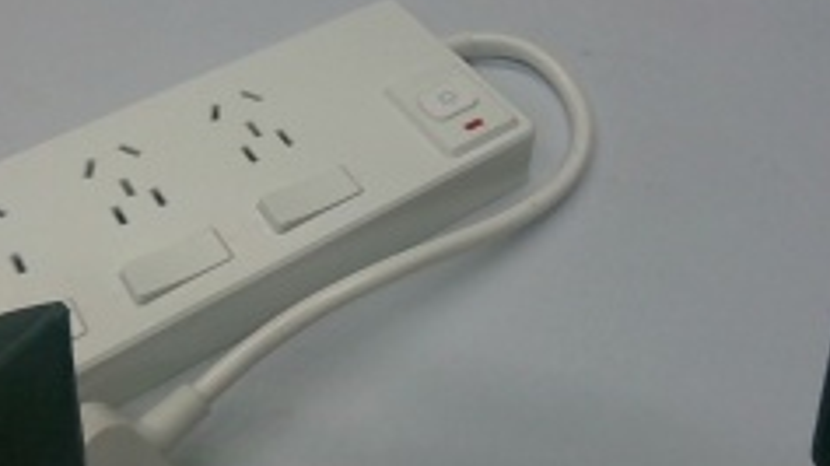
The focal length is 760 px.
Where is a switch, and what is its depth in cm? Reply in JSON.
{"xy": [176, 264], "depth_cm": 21.5}
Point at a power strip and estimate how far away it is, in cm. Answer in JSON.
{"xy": [197, 208], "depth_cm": 22.7}
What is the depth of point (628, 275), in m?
0.24
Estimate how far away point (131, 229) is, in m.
0.22
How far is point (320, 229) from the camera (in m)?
0.22
